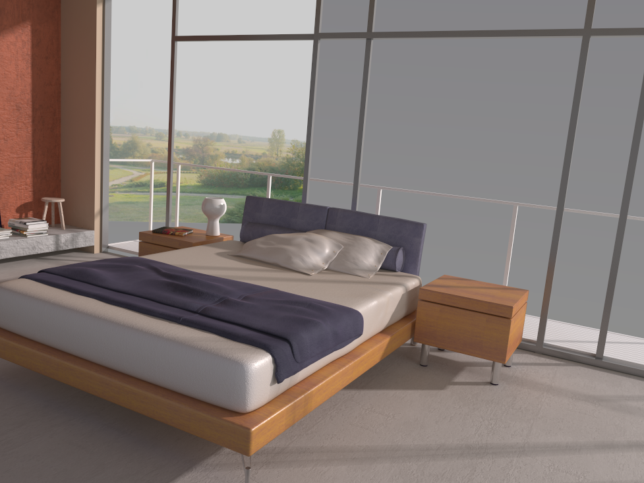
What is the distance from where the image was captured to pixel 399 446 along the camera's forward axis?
2.99 m

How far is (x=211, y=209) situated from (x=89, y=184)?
7.31 feet

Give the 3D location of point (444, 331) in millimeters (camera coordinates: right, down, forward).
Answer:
(827, 609, 3938)

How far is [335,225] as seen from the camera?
15.7 ft

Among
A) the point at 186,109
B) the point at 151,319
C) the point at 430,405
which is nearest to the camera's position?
the point at 151,319

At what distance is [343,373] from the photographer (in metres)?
3.16

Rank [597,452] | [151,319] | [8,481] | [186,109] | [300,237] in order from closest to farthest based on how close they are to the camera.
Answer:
[8,481]
[151,319]
[597,452]
[300,237]
[186,109]

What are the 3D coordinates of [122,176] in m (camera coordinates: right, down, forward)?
(-7.76, -2.53, 22.72)

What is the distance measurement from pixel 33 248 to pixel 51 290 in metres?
3.19

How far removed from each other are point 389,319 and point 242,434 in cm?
162

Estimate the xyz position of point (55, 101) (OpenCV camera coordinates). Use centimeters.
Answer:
(-303, -159, 667)

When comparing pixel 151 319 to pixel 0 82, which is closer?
pixel 151 319

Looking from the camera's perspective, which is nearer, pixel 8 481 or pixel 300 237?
pixel 8 481

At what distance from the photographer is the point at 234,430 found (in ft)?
8.07

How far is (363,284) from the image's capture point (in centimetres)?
392

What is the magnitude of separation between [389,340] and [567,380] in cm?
135

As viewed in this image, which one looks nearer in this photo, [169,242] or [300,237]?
[300,237]

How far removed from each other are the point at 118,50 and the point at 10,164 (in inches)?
680

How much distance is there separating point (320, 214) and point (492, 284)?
1.49 m

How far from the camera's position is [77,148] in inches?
263

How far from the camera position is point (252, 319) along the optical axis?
2.93m

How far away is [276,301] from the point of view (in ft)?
10.7

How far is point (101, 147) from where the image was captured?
6611 millimetres
